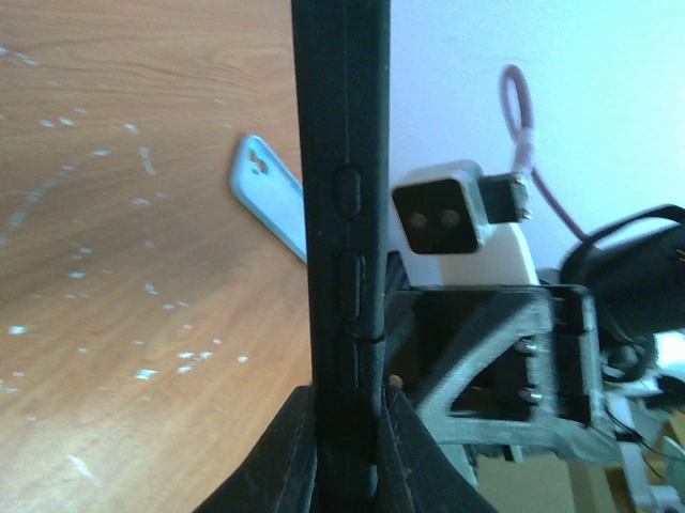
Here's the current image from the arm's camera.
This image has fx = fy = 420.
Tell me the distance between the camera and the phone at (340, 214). Around 5.7 cm
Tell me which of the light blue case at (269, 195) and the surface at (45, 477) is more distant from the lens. The light blue case at (269, 195)
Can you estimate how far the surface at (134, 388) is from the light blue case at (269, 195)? Around 23.0 cm
